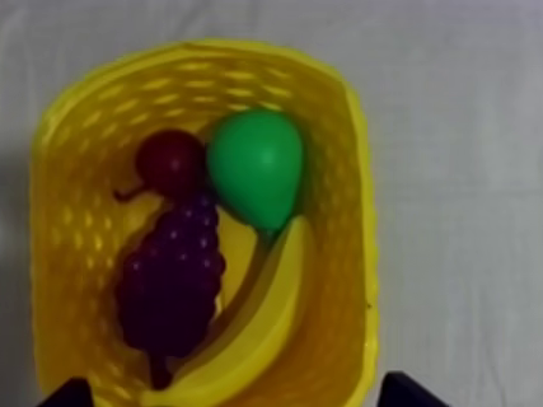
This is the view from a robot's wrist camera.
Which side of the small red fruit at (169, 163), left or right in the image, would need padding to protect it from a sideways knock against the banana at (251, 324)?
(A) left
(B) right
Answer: B
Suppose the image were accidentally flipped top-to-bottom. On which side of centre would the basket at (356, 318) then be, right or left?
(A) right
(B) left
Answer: A
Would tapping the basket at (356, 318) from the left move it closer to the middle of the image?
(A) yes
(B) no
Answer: B
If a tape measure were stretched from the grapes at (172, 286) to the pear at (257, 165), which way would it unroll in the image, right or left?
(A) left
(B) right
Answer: B
